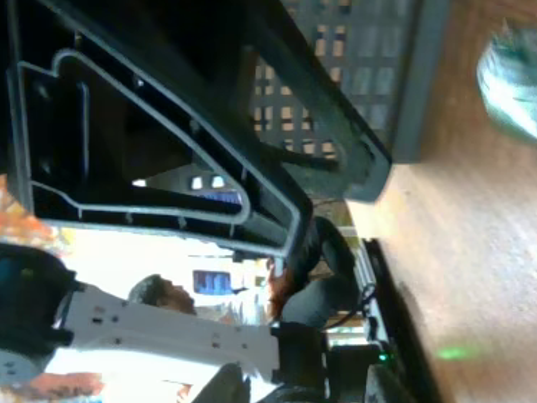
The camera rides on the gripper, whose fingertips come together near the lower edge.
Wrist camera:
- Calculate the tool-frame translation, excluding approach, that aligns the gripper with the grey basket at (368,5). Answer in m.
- Right 0.05 m, then up 0.07 m
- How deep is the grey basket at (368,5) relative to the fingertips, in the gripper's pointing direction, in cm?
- 37 cm
